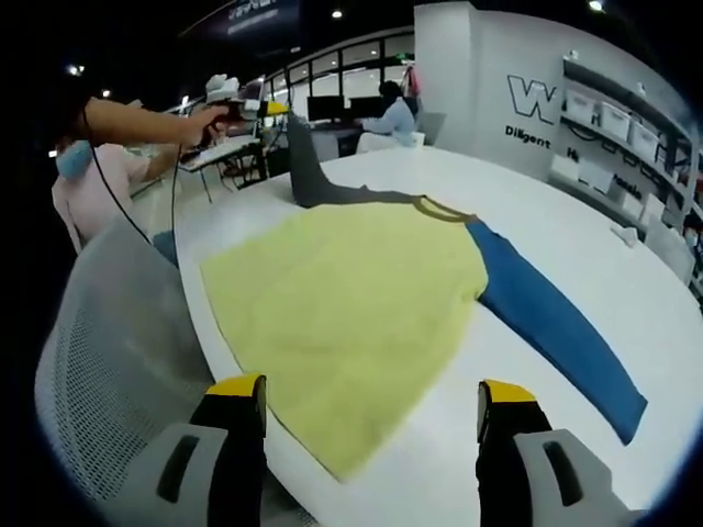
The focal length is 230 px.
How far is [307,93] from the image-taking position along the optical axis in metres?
4.013

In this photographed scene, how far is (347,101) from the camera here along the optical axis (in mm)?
3490

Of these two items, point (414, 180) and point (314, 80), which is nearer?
point (414, 180)

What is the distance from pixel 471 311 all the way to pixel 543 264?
19.6cm

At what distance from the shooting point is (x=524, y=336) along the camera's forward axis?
20.6 cm

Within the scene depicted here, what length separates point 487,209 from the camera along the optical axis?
1.477 ft

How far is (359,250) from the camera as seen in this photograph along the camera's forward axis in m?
0.328

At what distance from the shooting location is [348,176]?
0.614 metres

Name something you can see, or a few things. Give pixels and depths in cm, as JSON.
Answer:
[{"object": "gray sleeve", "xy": [304, 176], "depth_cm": 46.6}, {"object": "shirt", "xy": [352, 296], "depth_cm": 26.0}]

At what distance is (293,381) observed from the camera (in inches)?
7.17

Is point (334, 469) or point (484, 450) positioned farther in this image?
point (334, 469)

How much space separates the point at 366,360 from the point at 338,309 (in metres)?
0.069

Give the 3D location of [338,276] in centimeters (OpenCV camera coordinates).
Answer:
(-3.1, 0.2, 28.7)

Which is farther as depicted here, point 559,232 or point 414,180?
point 414,180

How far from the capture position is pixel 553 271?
0.287 m

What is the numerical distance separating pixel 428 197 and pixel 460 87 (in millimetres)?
2336

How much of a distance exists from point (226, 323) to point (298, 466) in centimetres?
17.5

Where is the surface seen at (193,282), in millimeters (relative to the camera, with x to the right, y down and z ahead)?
(-260, 12, 286)
